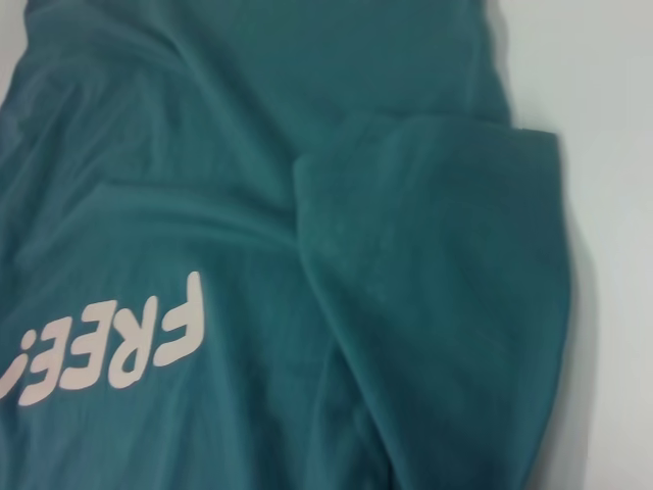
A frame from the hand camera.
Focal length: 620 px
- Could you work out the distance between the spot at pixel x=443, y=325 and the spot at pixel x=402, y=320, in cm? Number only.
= 1.5
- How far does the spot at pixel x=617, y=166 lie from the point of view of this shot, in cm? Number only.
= 22.5
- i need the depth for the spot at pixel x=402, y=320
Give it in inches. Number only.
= 8.9
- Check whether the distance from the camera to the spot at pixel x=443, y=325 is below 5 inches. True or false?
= false
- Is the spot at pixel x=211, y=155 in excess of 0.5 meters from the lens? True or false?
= false
